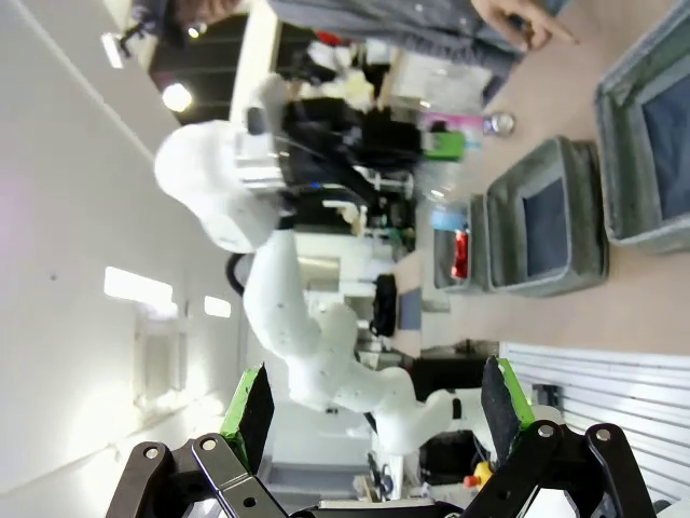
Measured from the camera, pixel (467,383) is 208.1 centimetres away.
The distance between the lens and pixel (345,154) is 36.6 centimetres.
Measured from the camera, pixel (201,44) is 529.4 centimetres away.
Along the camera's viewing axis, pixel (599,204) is 49.7 centimetres out.
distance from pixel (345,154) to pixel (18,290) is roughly 180.6 centimetres
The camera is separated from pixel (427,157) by 36.6 centimetres.
